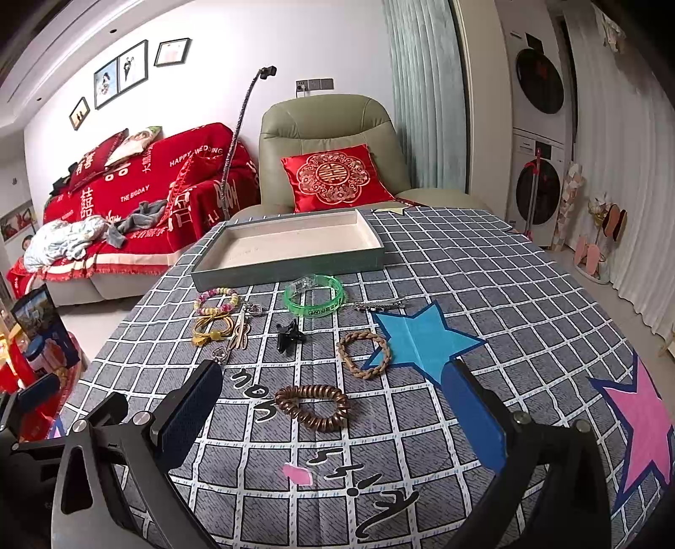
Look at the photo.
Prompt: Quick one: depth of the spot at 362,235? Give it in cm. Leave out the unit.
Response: 48.8

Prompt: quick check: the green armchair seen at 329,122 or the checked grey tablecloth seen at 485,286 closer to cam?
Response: checked grey tablecloth

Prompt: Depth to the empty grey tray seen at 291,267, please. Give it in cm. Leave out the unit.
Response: 35.9

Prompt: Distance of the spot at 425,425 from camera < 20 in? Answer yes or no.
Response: Yes.

